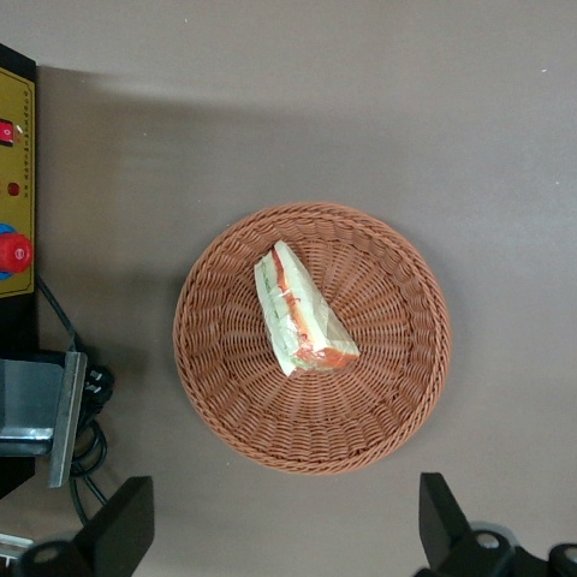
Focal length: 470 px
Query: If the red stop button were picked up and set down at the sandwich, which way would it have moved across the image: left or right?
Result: right
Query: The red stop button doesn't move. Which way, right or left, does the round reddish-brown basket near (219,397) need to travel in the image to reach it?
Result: left
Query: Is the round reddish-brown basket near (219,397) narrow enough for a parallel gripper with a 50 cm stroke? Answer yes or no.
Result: yes
